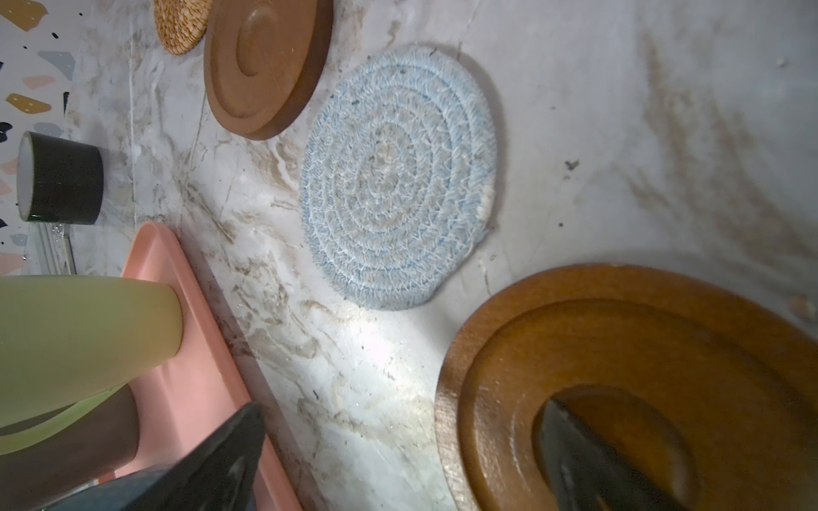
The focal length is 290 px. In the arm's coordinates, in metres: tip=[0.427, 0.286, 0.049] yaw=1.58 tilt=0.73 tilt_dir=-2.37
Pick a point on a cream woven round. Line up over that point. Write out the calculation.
Cream woven round: at (188, 18)
Where the gripper would land: (438, 383)
Gap right in the image: about -0.199 m
Gap up in the image: about 0.223 m
Image right, in the arm's axes = (cos(yaw), sin(yaw)) = (cos(1.58), sin(1.58)) = (-0.009, 1.000)
Image up, in the arm's axes = (-sin(yaw), cos(yaw)) = (-1.000, -0.009)
Move = gap right * image right + gap up * image up = -0.199 * (-0.009, 1.000) + 0.223 * (-1.000, -0.009) = (-0.221, -0.201) m
Goal = tip + move = (0.427, 0.286) + (-0.221, -0.201) = (0.206, 0.085) m
Distance to move = sqrt((-0.221)^2 + (-0.201)^2) = 0.299 m
Lined up already (within 0.02 m)? 0.299 >= 0.02, so no
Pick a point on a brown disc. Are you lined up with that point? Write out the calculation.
Brown disc: at (683, 371)
Where the gripper would land: (438, 383)
Gap right in the image: about 0.074 m
Gap up in the image: about 0.020 m
Image right, in the arm's axes = (cos(yaw), sin(yaw)) = (cos(1.58), sin(1.58)) = (-0.009, 1.000)
Image up, in the arm's axes = (-sin(yaw), cos(yaw)) = (-1.000, -0.009)
Move = gap right * image right + gap up * image up = 0.074 * (-0.009, 1.000) + 0.020 * (-1.000, -0.009) = (-0.021, 0.074) m
Goal = tip + move = (0.427, 0.286) + (-0.021, 0.074) = (0.406, 0.360) m
Distance to move = sqrt((-0.021)^2 + 0.074^2) = 0.077 m
Lined up (within 0.02 m)? 0.077 >= 0.02, so no
